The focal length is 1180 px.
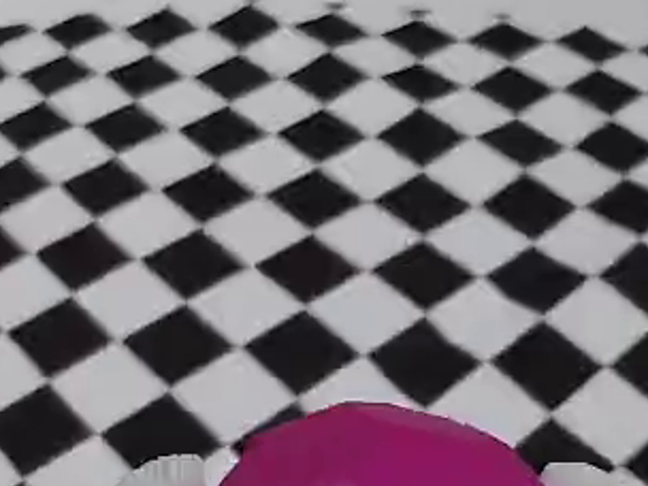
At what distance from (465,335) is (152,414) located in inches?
3.00

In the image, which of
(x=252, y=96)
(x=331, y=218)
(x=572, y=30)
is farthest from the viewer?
(x=572, y=30)

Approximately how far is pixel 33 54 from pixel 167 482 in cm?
27.4

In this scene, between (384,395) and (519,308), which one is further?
(519,308)

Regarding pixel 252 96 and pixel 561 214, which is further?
pixel 252 96

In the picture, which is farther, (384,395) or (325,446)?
(384,395)

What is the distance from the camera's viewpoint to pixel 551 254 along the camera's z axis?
0.974 ft

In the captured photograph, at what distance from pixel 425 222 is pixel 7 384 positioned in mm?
116

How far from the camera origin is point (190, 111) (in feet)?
1.114

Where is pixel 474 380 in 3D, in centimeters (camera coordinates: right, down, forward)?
(3.4, 3.1, 26.4)

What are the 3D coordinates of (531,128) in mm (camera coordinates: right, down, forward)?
(60, -34, 338)

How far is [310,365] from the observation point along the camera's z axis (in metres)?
0.266

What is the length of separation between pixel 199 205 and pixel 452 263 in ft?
0.224

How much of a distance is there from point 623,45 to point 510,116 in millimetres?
63

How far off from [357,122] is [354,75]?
2.5 centimetres

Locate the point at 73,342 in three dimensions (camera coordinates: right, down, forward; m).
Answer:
(-0.059, 0.023, 0.269)

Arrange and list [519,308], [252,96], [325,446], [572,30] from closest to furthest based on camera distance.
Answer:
[325,446] < [519,308] < [252,96] < [572,30]

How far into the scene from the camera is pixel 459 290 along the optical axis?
0.936 feet

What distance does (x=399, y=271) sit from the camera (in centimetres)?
29.0

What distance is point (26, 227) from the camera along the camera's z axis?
0.983 ft

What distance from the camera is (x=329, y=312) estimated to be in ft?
0.914

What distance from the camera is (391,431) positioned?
103 millimetres

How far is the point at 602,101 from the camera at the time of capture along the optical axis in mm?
351
